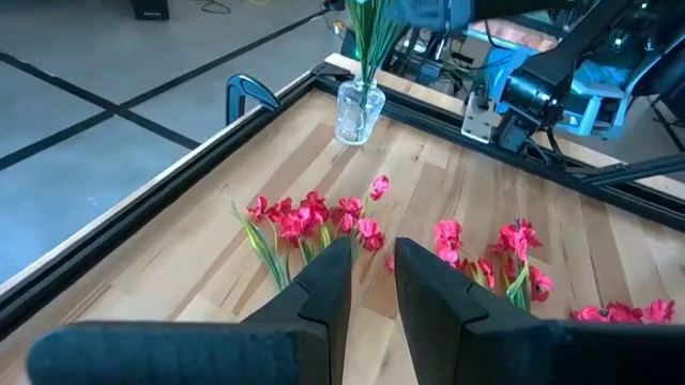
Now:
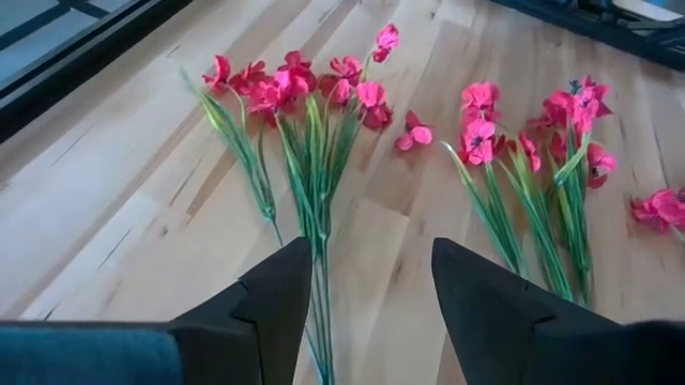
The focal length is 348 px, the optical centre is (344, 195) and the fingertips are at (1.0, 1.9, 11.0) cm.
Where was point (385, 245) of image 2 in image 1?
[376, 343]
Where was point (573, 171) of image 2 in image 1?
[519, 289]
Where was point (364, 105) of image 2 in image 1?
[363, 235]
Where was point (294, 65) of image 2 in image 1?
[313, 203]
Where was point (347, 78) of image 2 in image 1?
[351, 213]
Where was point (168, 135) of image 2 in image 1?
[221, 252]
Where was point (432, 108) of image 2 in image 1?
[415, 232]
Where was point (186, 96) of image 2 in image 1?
[234, 221]
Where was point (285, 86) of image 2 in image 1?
[306, 218]
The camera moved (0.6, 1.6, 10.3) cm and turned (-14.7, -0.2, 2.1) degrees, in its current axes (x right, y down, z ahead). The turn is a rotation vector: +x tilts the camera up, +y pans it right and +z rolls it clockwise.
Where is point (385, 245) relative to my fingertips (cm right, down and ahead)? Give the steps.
In image 1: (376, 343)
Lens distortion: small
Without the rotation = (376, 343) rotated by (14.7, 0.2, -2.1) degrees = (378, 245)
Disparity in x = 378 - 385 = -7 px, too small to triangulate
Estimated depth: about 24.1 cm
Right of the camera = (x - centre x) * depth / focal length = (385 - 344) * 24.1 / 348 = 2.8 cm
Down from the camera = (y - centre y) * depth / focal length = (245 - 195) * 24.1 / 348 = 3.5 cm
From the fingertips = (right, down, depth) - fingertips = (2.8, 3.5, 24.1) - (1.0, 1.9, 11.0) = (1.8, 1.6, 13.1) cm
Would the fingertips close on that exact spot? no
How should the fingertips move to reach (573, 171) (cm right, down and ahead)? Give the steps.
In image 1: (519, 289)
Lens distortion: small
Without the rotation = (519, 289) rotated by (14.7, 0.2, -2.1) degrees = (516, 191)
Disparity in x = 516 - 573 = -57 px
Pixels from centre = 516 - 344 = 172 px
Depth = (focal length * move right - pixels from centre * move ahead) / disparity = (348 * 0.6 - 172 * 10.3) / (-57) = (208.8 - 1771.6) / (-57) = -1562.8 / (-57) = 27.4 cm
Right of the camera: about 18.2 cm
Down from the camera: about -1.9 cm
From the fingertips = (right, down, depth) - fingertips = (18.2, -1.9, 27.4) - (1.0, 1.9, 11.0) = (17.2, -3.8, 16.4) cm
Would the fingertips close on that exact spot? no
